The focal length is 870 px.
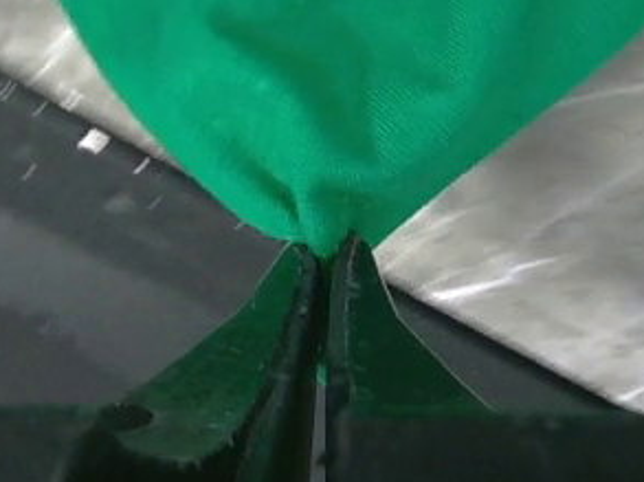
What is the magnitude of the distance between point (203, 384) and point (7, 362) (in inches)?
7.65

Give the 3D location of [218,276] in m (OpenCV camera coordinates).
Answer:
(-0.026, 0.009, 0.225)

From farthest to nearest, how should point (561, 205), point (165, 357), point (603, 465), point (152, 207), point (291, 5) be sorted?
point (165, 357)
point (152, 207)
point (561, 205)
point (291, 5)
point (603, 465)

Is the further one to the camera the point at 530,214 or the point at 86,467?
the point at 530,214

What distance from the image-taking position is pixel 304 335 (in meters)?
0.102

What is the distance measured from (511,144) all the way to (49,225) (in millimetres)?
123

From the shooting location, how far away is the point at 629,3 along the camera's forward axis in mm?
162

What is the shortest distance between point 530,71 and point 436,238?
2.04 inches

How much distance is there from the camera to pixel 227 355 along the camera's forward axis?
9.5 centimetres

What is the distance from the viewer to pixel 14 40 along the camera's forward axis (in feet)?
0.684

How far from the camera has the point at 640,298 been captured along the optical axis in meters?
0.200

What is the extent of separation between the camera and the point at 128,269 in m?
0.232

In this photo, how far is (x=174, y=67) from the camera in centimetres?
18.3

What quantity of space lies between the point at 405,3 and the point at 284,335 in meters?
0.090

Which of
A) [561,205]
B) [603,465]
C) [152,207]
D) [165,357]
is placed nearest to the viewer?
[603,465]

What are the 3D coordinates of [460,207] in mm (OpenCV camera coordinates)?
(32, -8, 200)

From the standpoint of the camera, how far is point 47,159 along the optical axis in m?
0.221

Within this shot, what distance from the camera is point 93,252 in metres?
0.232

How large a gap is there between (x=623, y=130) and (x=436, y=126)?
1.80 inches

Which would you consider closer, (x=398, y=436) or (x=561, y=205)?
(x=398, y=436)

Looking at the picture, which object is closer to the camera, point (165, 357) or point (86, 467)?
point (86, 467)

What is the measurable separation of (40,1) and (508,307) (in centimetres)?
13.3

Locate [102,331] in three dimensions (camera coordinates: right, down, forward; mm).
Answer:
(-61, 24, 246)
